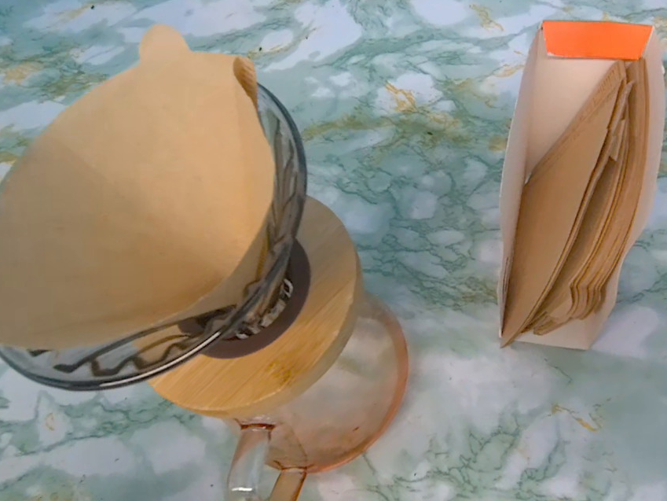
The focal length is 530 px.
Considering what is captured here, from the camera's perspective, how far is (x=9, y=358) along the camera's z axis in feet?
0.580

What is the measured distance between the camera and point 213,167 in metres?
0.223

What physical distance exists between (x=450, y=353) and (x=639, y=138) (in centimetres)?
14.9

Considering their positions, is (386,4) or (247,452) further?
(386,4)

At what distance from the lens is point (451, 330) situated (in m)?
0.304

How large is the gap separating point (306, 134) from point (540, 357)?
24.1cm

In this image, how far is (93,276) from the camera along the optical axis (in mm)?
208

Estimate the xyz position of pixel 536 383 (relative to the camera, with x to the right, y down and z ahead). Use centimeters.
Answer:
(11.3, 6.9, 27.0)

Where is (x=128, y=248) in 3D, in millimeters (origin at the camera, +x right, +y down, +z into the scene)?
(-72, 0, 223)

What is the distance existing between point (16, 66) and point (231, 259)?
0.444 m

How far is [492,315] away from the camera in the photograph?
299mm

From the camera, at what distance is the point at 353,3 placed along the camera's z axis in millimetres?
485

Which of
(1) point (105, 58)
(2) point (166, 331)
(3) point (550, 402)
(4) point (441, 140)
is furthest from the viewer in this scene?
(1) point (105, 58)

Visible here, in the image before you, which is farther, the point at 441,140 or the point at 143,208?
the point at 441,140

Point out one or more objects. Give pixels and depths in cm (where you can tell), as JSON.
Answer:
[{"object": "amber carafe", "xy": [353, 373]}, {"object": "seated filter", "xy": [132, 202], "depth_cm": 22.6}]

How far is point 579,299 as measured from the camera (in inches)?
9.74

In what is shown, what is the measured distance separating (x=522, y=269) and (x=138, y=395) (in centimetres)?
24.7

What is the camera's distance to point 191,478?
319 millimetres
